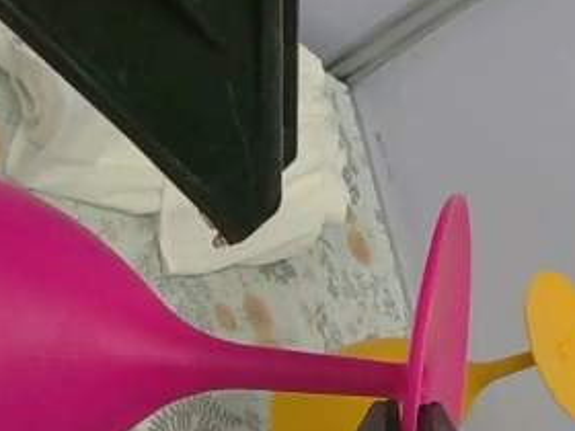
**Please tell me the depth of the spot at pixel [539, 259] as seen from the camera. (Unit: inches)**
Approx. 31.1 in.

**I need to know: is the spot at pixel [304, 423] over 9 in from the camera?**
Yes.

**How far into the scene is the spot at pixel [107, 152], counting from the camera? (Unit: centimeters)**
Approx. 57.4 cm.

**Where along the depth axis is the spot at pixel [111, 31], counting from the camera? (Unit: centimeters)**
Approx. 14.9 cm.

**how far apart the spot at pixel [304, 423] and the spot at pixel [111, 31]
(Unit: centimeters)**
Approx. 31.1 cm.

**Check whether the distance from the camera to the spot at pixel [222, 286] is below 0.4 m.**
No.

